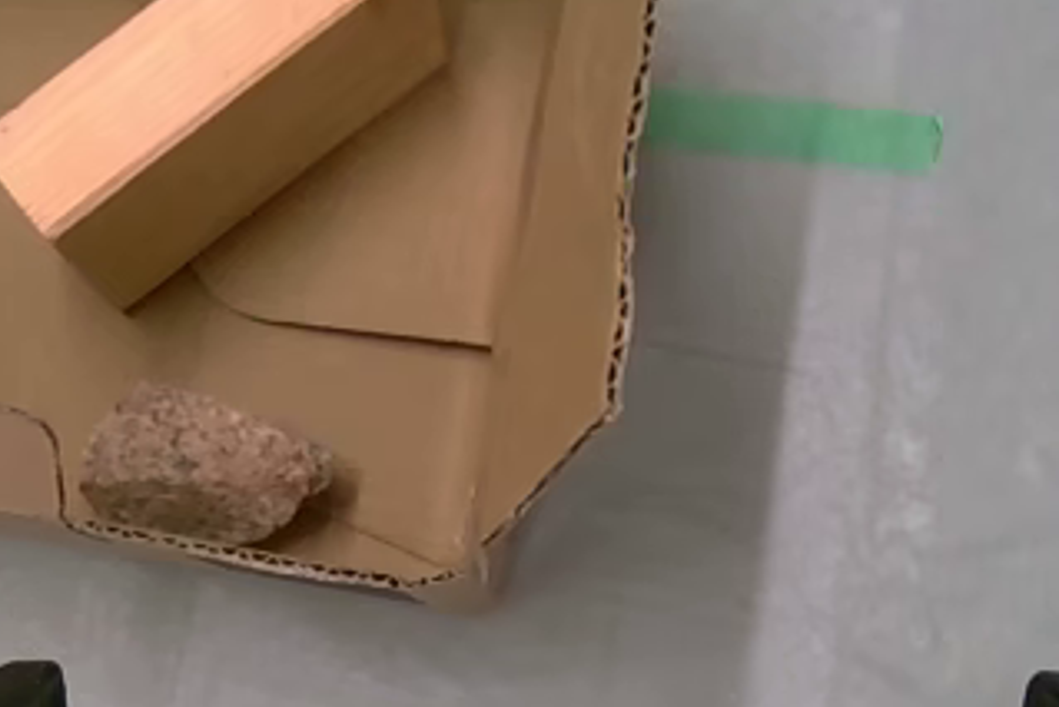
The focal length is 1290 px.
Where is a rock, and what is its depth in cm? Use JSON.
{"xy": [204, 466], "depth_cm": 35.2}
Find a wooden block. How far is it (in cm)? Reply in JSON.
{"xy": [217, 84], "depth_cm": 33.1}
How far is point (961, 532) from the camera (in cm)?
35.5
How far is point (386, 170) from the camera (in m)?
0.387
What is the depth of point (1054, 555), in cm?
35.1
